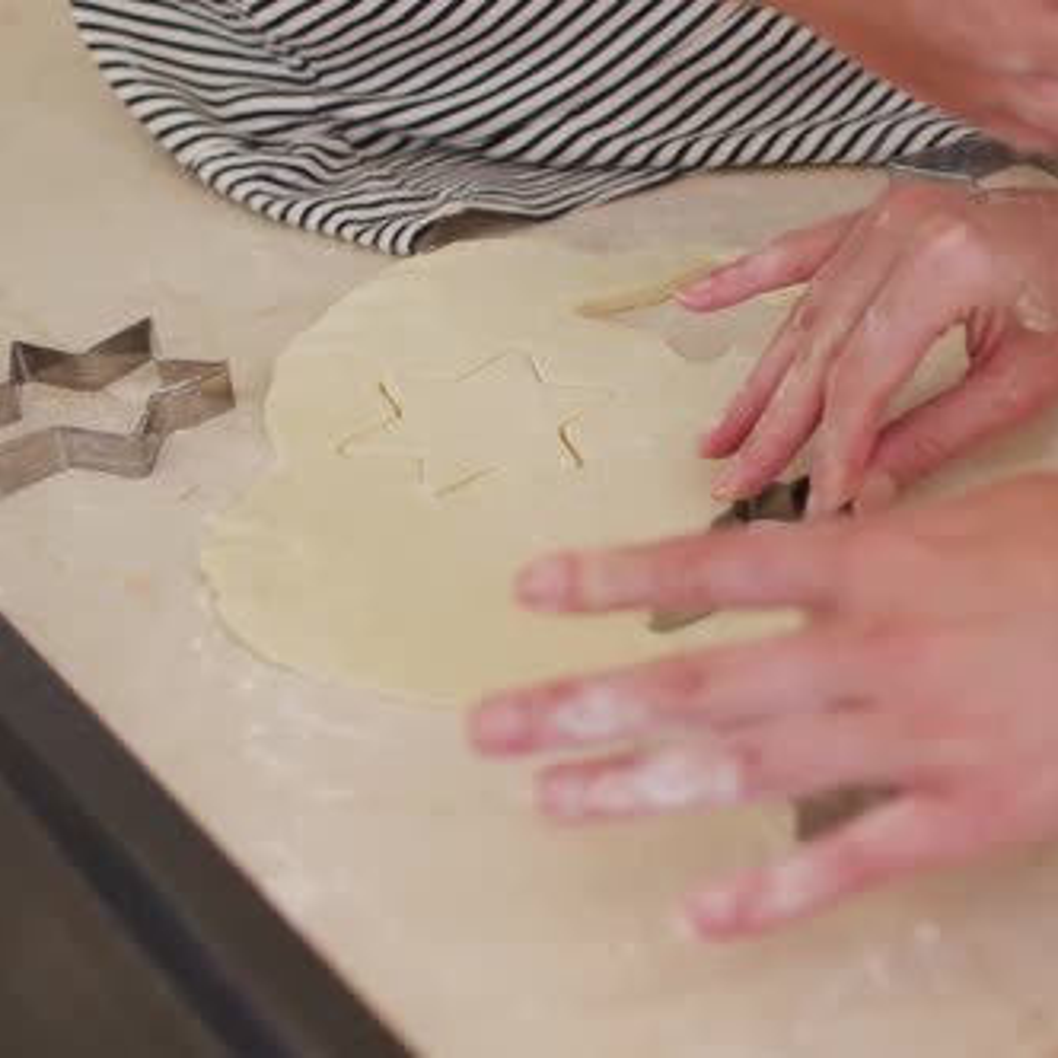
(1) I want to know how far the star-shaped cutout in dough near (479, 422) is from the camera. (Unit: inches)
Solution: 40.3 inches
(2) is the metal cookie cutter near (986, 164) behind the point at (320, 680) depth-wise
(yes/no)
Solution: yes
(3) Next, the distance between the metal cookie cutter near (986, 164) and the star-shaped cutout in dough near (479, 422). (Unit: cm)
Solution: 20.9 centimeters
